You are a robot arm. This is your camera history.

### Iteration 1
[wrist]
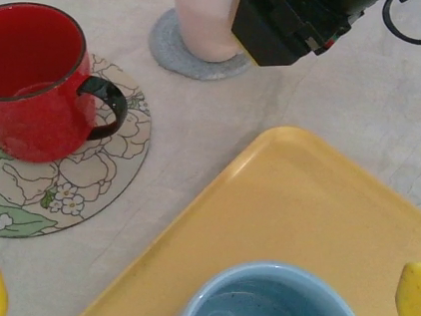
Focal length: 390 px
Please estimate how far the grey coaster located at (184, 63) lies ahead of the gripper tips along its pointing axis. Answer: about 0.295 m

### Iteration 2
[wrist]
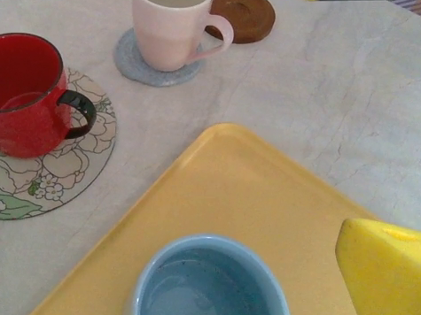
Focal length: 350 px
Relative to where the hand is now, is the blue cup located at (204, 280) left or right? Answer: right

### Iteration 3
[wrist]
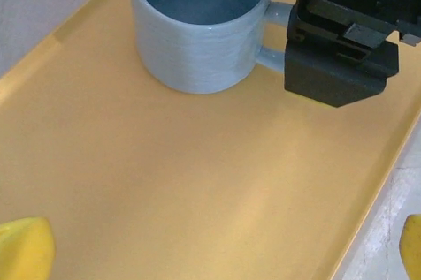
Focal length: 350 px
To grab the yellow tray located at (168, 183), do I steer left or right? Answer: left

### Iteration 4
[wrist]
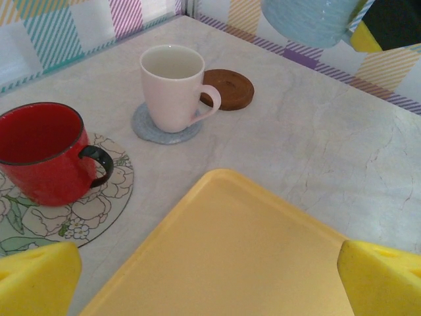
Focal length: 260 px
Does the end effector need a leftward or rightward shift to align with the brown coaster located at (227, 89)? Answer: right
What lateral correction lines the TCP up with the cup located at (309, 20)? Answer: right 0.099 m
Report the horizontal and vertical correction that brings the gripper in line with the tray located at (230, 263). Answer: right 0.025 m, down 0.150 m
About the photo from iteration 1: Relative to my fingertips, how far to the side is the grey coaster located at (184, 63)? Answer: left 0.012 m
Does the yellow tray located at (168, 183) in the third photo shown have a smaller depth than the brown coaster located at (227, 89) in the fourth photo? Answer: yes
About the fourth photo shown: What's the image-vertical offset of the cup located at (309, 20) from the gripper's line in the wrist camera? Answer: up 0.084 m
